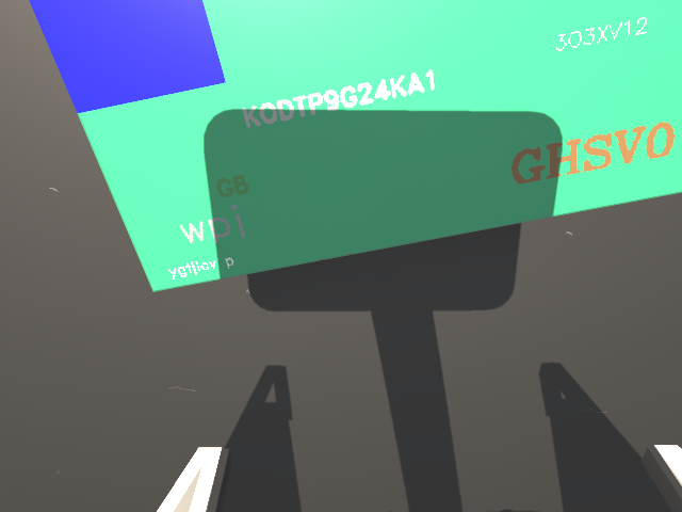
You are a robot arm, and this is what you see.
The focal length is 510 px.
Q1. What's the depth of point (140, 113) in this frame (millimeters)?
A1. 109 millimeters.

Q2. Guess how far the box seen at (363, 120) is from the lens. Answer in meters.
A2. 0.111 meters.

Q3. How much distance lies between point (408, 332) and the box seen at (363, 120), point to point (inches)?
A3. 3.5 inches.

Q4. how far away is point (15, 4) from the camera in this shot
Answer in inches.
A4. 5.0 inches.

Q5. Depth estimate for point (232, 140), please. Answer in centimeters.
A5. 11.2 centimeters.

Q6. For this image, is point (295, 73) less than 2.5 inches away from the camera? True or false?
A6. False.

